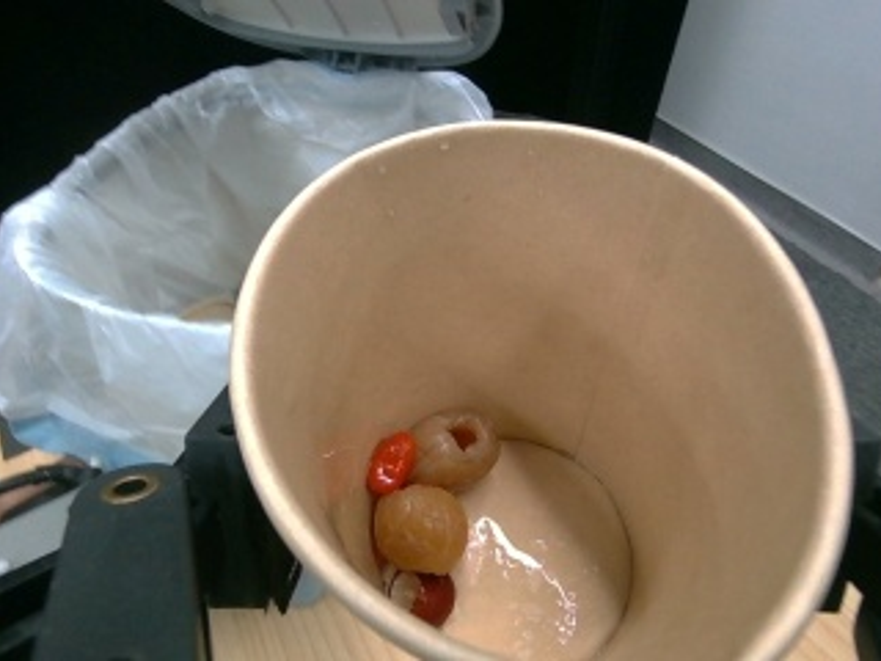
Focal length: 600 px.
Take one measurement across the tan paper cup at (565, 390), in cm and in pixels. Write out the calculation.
Real span ≈ 6.9 cm
Edges: (232, 387), (840, 393)
Span in the image = √((840 - 232)² + (393 - 387)²) = 608 px
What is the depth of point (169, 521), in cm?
6.0
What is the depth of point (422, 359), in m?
0.140
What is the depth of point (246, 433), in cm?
6.4
